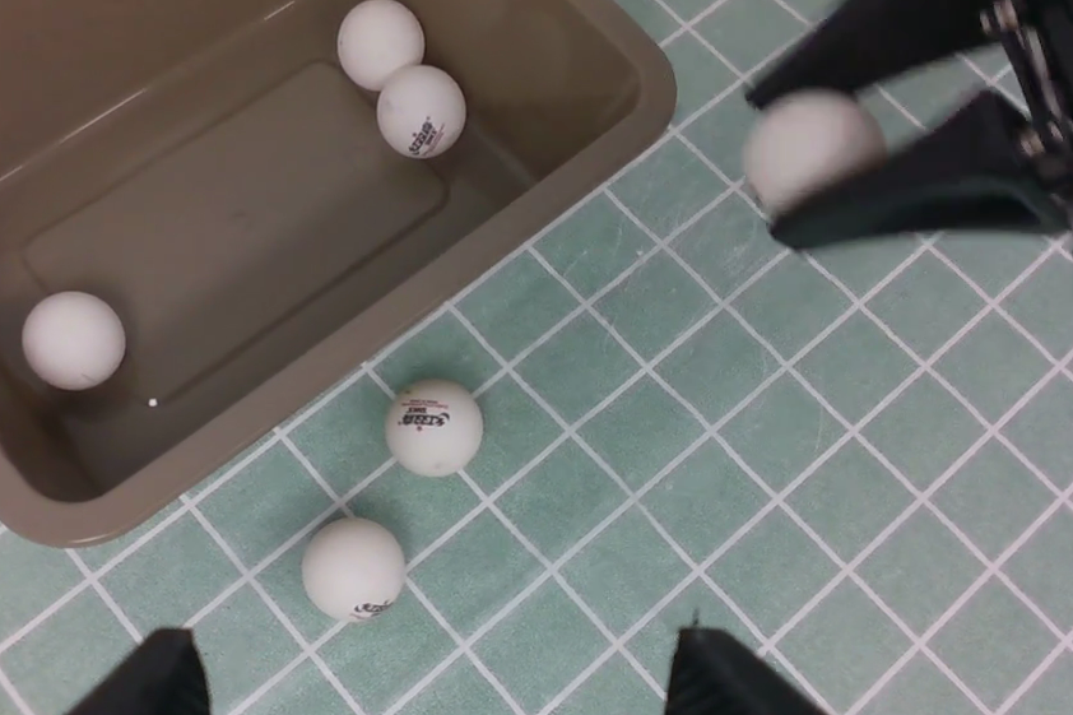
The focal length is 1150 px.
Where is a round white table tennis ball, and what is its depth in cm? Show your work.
Position in the image: (354, 574)
Edge pixels: (316, 606), (389, 533)
Apparent size = √((389 - 316)² + (606 - 533)²) = 103 px
Real size ≈ 3.9 cm
Depth = focal length · real size / apparent size = 1150 · 3.9 / 103 = 43.5 cm
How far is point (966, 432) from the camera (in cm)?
50.4
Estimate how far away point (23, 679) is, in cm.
44.7
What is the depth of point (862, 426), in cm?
50.2
